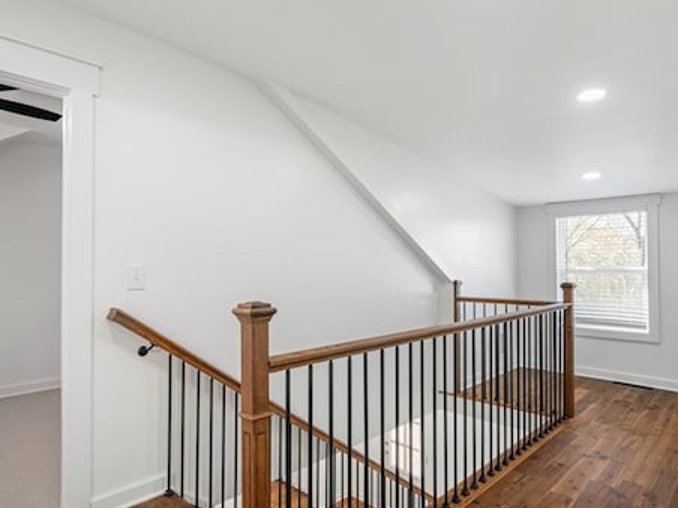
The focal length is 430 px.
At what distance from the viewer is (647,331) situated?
5043mm

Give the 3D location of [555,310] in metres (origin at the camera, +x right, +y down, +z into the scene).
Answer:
(1.68, 0.44, 3.36)

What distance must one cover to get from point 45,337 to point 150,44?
11.3 ft

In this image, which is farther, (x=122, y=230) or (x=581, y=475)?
(x=581, y=475)

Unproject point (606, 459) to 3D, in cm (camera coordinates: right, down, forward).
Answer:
(175, 135, 283)

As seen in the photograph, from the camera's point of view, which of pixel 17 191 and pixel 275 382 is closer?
pixel 275 382

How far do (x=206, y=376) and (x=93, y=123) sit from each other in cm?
142

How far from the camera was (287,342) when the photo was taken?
289 cm

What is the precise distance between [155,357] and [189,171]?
1.01 m

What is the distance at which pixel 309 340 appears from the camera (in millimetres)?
3053

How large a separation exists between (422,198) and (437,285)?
90 centimetres

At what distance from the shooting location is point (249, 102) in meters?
2.73

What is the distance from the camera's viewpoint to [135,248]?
2.16 metres

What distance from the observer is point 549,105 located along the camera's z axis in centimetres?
284

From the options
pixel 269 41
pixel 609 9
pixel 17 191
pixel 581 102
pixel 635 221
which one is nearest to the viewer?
pixel 609 9

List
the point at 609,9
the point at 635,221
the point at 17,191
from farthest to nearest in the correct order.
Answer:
the point at 635,221
the point at 17,191
the point at 609,9

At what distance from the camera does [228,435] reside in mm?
2554

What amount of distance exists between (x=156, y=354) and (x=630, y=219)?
5.44 metres

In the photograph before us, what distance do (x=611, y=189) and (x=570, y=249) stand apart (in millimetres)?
967

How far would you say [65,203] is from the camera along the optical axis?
1961 mm

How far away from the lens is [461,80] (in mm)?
2564

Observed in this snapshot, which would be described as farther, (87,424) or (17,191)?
(17,191)

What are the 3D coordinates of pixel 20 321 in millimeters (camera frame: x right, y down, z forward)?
(-3110, 660, 4187)
